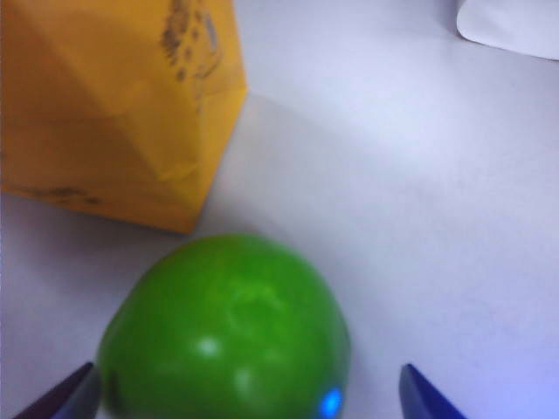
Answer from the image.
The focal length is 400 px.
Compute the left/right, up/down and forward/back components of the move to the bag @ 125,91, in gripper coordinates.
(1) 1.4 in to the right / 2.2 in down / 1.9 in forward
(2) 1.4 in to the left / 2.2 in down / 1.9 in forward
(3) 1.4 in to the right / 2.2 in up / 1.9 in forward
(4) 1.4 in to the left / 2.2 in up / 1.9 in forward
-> 4
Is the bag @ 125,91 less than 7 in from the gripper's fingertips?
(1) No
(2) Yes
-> 2
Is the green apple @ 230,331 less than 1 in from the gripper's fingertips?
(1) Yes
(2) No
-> 1
